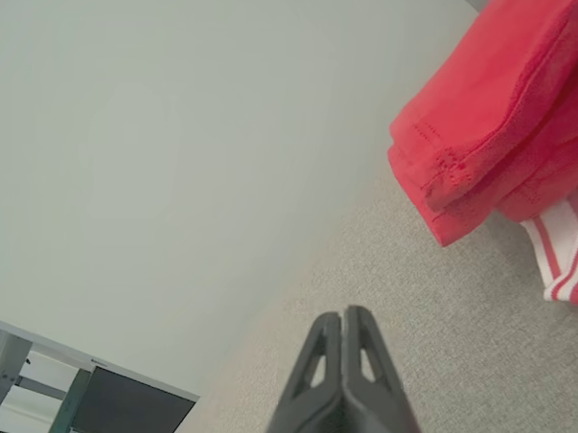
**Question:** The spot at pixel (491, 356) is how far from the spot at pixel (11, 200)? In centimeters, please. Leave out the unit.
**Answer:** 84.7

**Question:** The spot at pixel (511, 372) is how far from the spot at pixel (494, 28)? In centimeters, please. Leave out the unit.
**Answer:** 15.5

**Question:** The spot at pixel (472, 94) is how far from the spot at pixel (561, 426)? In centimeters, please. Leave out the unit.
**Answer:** 14.0

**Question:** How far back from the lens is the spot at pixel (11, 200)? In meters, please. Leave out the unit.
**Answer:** 0.839

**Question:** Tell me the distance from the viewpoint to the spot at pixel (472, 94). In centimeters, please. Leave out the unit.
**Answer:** 20.3

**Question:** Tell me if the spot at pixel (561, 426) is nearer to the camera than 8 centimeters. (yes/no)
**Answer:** No

